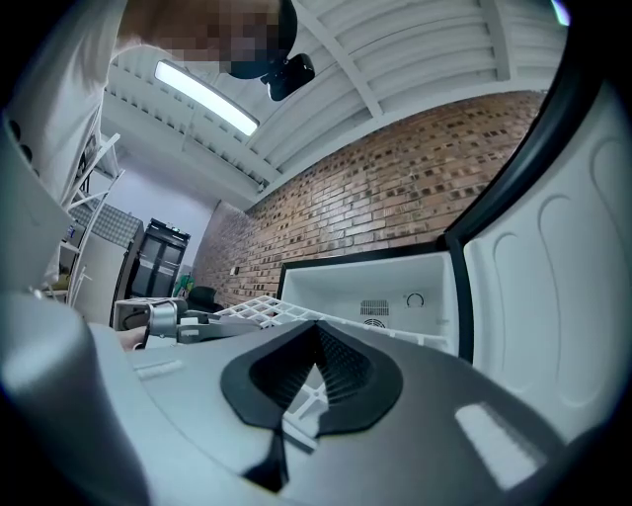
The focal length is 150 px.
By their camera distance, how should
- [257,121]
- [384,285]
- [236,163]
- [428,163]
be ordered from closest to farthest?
[384,285], [428,163], [257,121], [236,163]

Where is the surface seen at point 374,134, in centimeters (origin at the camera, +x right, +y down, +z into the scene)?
(46.6, -91.4, 98.1)

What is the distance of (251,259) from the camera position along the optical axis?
1.483 meters

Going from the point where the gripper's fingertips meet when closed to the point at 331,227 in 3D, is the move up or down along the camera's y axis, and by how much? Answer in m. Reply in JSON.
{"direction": "up", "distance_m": 0.183}

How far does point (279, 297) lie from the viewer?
37.2 cm

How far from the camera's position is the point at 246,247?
169.1 cm

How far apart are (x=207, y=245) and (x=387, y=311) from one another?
191.92 inches

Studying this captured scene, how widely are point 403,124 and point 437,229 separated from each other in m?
0.923

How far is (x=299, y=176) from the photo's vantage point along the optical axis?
1.491 metres

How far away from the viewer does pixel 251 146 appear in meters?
1.678

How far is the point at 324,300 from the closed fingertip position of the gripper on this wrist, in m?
0.407

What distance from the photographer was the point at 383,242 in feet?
2.169

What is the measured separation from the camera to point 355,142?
1099mm

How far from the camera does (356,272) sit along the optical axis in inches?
12.32

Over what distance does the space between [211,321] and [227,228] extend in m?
3.113

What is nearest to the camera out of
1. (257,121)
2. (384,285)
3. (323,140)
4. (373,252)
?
(373,252)

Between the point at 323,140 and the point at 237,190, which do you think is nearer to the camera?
the point at 323,140

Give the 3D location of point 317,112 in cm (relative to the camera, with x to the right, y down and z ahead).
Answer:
(0.7, -144.0, 124.5)

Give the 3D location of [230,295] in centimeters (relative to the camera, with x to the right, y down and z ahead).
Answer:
(-99.7, 54.9, 154.0)

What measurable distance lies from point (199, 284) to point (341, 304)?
3.849 m

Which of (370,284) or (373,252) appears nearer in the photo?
(373,252)

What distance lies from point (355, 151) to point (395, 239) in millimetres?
855

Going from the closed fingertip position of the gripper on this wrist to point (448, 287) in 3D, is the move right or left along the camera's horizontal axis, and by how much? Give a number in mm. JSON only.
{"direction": "right", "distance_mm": 209}

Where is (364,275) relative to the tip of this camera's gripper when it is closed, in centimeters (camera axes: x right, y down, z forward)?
(11.5, 0.7, 21.5)

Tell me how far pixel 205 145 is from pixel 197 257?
4250mm

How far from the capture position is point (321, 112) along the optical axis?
124.2cm

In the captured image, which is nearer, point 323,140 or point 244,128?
point 244,128
